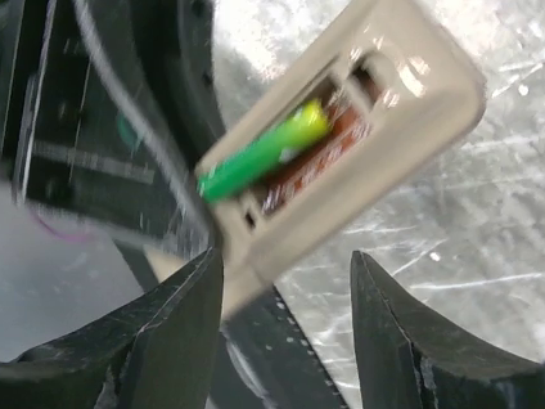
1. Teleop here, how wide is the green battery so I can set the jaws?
0.011 metres
